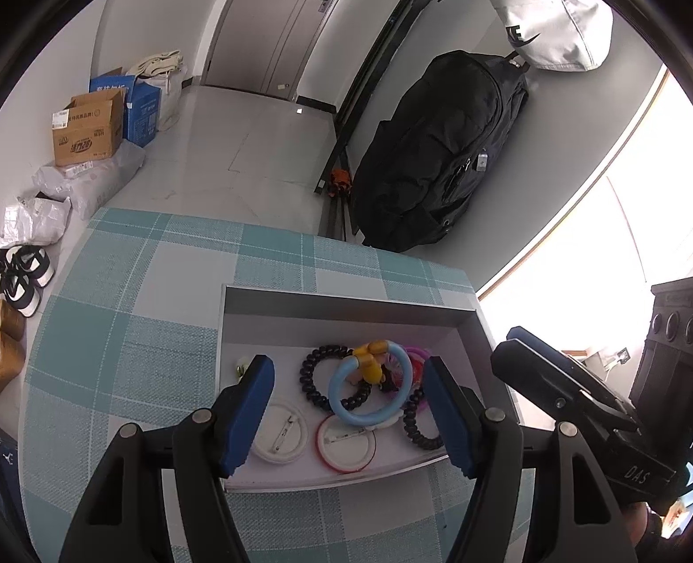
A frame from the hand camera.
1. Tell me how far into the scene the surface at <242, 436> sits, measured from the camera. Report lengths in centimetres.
approximately 7.2 centimetres
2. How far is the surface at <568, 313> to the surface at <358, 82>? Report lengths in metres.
approximately 2.042 metres
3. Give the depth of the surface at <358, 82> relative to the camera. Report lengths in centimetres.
approximately 165.3 centimetres
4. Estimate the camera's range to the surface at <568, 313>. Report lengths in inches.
approximately 14.0 inches
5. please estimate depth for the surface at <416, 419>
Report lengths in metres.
approximately 0.183 metres
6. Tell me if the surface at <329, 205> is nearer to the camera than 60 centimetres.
no
